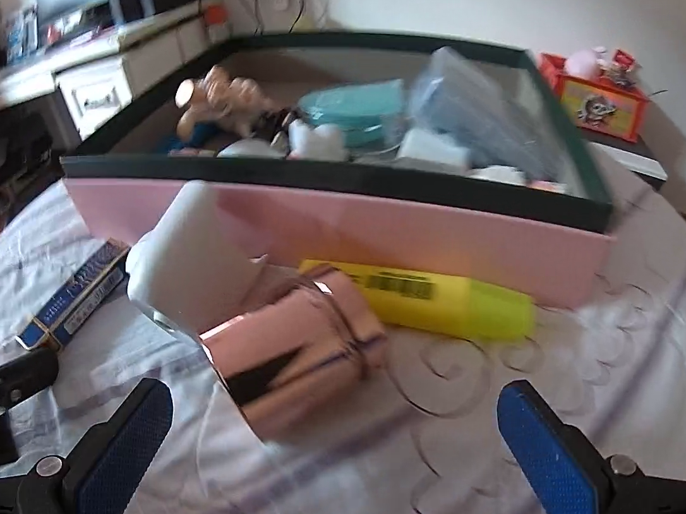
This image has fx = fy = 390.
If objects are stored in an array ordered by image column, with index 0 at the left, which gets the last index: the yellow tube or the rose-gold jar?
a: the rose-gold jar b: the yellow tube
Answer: b
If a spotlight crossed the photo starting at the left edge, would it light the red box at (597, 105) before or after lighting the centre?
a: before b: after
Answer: b
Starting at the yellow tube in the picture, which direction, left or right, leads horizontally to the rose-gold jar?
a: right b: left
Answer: b
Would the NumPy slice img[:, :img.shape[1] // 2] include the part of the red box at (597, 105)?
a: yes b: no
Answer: b
